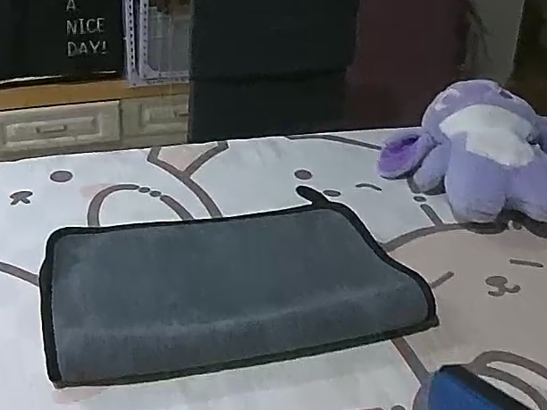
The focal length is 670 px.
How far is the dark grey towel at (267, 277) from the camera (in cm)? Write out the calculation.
True span ≈ 30.2 cm
Edges: (41, 316), (390, 257)
Span in the image = √((390 - 41)² + (316 - 257)²) = 354 px
Distance = focal length × true span / span in the image = 670 × 30.2 / 354 = 57.2 cm
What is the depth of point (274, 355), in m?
0.491
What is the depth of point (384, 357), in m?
0.488
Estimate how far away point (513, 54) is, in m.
2.532
